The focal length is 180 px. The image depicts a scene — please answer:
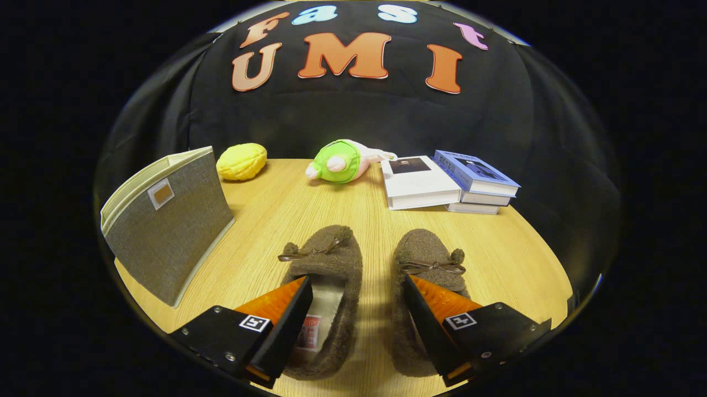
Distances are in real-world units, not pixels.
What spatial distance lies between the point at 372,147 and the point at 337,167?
0.38 metres

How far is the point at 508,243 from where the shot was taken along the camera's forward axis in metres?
0.28

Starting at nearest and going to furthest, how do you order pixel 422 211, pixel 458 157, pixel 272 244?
pixel 272 244 < pixel 422 211 < pixel 458 157

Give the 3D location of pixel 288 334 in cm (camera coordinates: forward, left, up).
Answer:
(7.1, 4.0, -8.4)

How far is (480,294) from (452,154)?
464 mm

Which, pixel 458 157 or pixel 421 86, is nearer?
pixel 458 157

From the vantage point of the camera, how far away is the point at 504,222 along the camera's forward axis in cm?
35.9

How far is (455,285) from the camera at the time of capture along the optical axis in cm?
13.0

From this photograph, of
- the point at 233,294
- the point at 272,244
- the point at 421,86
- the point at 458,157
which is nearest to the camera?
the point at 233,294

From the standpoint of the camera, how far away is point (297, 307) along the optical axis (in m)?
0.10

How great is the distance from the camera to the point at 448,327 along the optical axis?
6.1cm

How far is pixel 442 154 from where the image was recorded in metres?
0.48

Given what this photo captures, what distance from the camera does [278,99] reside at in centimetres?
59.1

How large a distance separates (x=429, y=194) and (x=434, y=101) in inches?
20.46

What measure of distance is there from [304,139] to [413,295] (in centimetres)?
76.1

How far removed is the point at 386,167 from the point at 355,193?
146 millimetres

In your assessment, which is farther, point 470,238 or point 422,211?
point 422,211

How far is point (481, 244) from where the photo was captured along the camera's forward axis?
28.7 centimetres

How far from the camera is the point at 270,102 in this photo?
1.965 feet

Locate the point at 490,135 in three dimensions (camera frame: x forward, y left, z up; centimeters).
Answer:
(60.8, -61.1, 37.4)

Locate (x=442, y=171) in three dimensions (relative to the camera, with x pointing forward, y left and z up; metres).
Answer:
(0.432, -0.221, 0.104)

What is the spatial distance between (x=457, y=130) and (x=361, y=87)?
44.2 centimetres

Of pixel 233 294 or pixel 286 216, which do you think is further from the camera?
pixel 286 216
